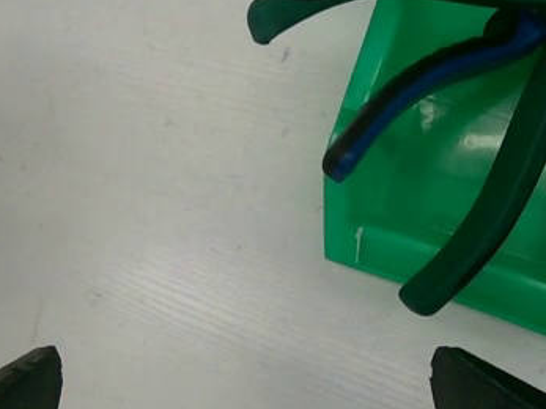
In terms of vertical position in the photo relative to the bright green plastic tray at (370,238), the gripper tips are further down.
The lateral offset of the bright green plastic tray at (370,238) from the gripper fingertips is 51 mm right.
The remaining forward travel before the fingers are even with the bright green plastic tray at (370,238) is 91 mm.
